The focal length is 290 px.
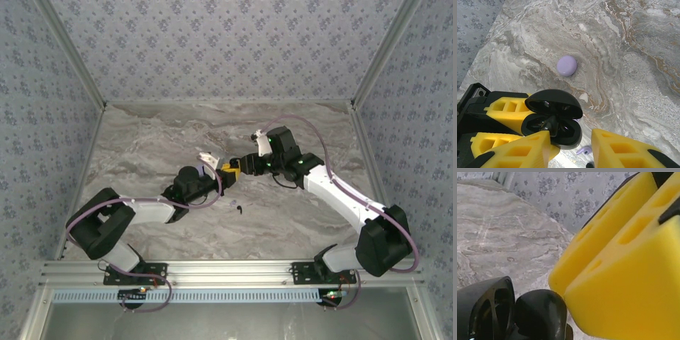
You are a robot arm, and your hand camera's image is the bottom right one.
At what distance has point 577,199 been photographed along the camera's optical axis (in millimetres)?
721

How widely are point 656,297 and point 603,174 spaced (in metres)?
0.64

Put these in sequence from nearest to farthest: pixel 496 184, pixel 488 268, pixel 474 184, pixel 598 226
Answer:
pixel 598 226 → pixel 488 268 → pixel 474 184 → pixel 496 184

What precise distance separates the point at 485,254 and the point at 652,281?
1.286ft

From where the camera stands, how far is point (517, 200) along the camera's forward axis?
2.226 feet

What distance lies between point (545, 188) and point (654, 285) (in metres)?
0.71

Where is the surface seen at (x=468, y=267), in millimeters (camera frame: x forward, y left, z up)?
(389, 139, -16)

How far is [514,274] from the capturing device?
0.42 metres

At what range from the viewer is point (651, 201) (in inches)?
3.42

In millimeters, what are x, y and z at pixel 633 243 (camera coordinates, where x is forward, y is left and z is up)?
(74, -16, 3)

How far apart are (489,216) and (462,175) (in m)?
0.21

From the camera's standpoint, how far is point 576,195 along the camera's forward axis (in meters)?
0.72

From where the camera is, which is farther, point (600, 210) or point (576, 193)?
point (576, 193)

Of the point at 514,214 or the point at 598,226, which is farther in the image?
the point at 514,214

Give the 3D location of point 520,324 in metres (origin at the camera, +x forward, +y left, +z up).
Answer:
(0.086, 0.014, -0.021)

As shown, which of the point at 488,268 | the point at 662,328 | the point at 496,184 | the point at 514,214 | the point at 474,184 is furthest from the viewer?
the point at 496,184

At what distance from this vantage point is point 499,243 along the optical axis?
0.48 metres

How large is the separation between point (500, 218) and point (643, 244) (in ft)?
1.69

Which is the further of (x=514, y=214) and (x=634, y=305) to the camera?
(x=514, y=214)

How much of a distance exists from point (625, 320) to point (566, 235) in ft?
1.80

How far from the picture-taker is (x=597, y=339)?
1.258ft

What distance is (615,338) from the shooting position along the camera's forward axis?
0.272 ft

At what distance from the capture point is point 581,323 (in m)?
0.09
